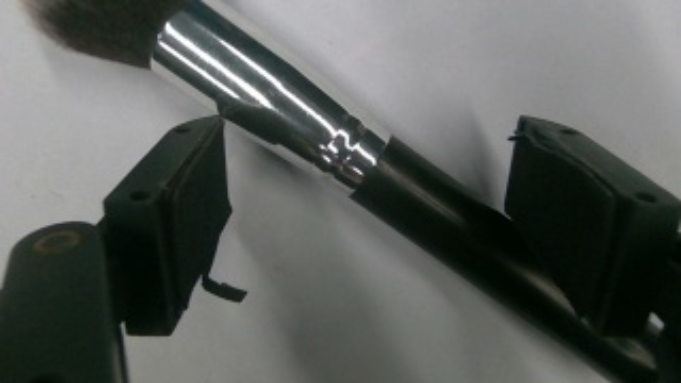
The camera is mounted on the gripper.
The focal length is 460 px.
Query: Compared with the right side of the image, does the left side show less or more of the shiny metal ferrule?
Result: more
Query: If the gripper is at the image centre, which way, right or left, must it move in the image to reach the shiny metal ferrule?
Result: left
